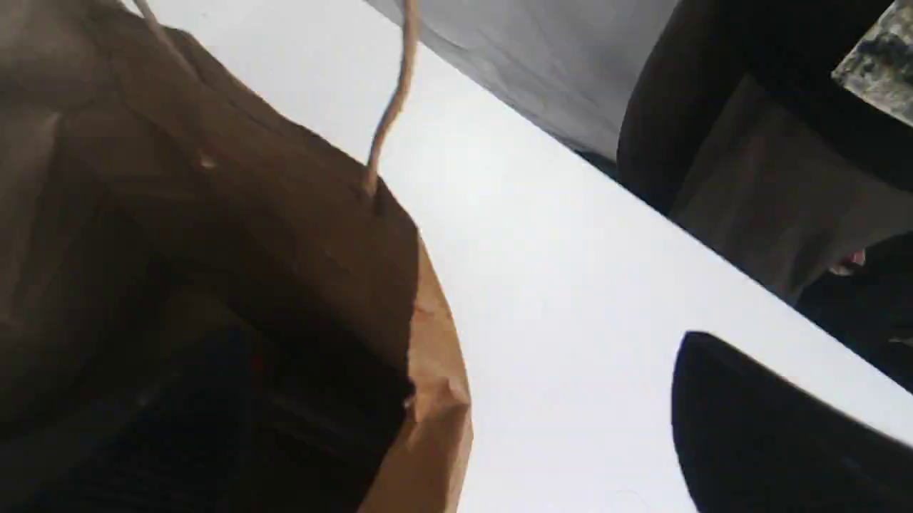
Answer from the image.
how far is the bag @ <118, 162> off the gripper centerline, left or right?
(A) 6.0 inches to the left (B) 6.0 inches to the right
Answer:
A
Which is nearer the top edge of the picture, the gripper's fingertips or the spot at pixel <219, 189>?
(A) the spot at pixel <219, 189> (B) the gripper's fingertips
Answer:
A
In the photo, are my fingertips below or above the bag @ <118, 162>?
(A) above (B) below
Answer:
B
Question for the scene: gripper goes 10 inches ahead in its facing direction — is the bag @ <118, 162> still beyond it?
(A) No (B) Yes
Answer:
A
